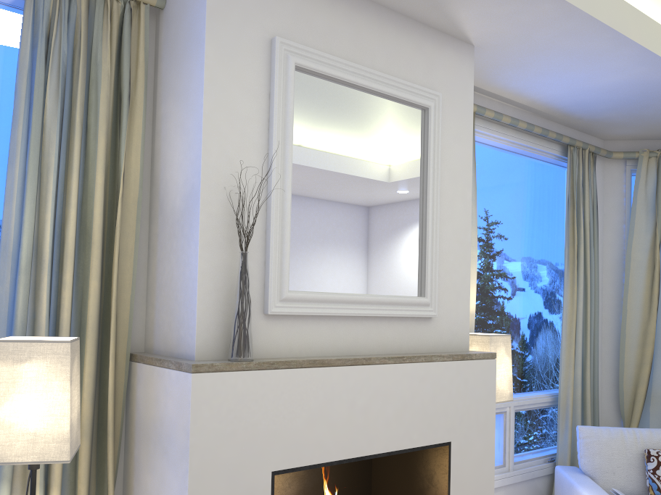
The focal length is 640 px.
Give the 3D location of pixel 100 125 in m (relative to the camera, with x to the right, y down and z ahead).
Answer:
(-0.75, -0.40, 2.13)

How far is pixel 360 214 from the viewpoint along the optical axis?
244 centimetres

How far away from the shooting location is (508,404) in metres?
3.61

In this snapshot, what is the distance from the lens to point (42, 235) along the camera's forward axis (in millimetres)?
2014

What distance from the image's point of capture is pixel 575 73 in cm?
324

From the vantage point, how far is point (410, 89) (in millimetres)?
2619

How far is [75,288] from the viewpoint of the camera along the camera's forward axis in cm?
210

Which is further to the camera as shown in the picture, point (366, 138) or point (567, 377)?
point (567, 377)

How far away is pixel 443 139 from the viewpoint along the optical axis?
9.11ft

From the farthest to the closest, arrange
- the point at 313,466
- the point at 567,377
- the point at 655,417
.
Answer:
the point at 655,417, the point at 567,377, the point at 313,466

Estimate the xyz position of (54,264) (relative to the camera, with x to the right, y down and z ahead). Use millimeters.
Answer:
(-888, 54, 2069)

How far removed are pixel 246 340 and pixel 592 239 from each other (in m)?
2.88

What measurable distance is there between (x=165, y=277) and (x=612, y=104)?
2.77 meters

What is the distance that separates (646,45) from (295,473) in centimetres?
242

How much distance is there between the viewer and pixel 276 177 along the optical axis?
2183 mm

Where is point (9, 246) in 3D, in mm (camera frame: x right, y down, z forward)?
(-995, -2, 1990)

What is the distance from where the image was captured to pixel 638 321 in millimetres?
4205

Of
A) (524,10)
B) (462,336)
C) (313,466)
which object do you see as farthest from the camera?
(462,336)

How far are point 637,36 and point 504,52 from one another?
56cm

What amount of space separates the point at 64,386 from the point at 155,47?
1.30 m

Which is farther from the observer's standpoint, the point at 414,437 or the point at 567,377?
the point at 567,377

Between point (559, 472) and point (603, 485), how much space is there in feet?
0.81

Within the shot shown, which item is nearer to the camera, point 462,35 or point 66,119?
point 66,119
